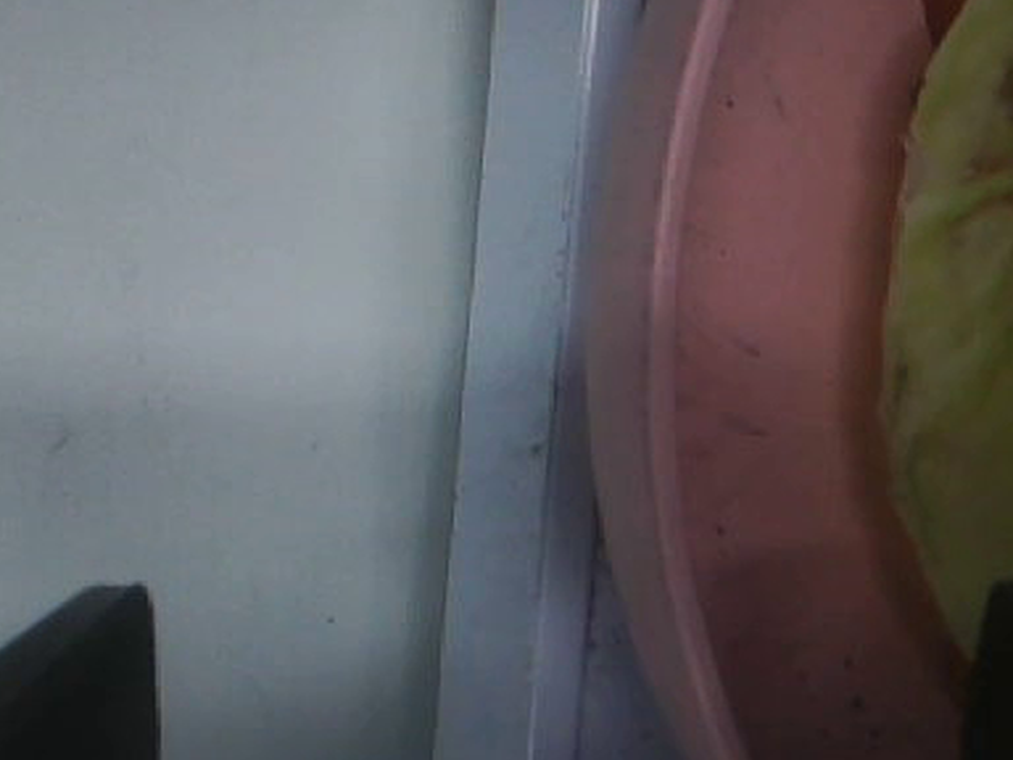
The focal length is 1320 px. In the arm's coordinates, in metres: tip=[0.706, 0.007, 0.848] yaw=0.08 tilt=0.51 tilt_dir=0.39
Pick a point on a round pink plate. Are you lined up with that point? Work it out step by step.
Round pink plate: pixel (800, 661)
Spot straight below the gripper: (261, 430)
Gap right in the picture ≈ 0.053 m
Gap up in the picture ≈ -0.022 m
Picture right, in the arm's axes = (cos(yaw), sin(yaw)) = (cos(0.08), sin(0.08)) = (0.997, 0.080)
Picture up, in the arm's axes = (-sin(yaw), cos(yaw)) = (-0.080, 0.997)
Move = gap right × picture right + gap up × picture up = 0.053 × (0.997, 0.080) + (-0.022) × (-0.080, 0.997) = (0.055, -0.018) m
New position = tip + move = (0.706, 0.007) + (0.055, -0.018) = (0.761, -0.011) m
Distance to move = √(0.055² + (-0.018)²) = 0.058 m
Lined up (within 0.02 m)? 0.058 ≥ 0.02, so no
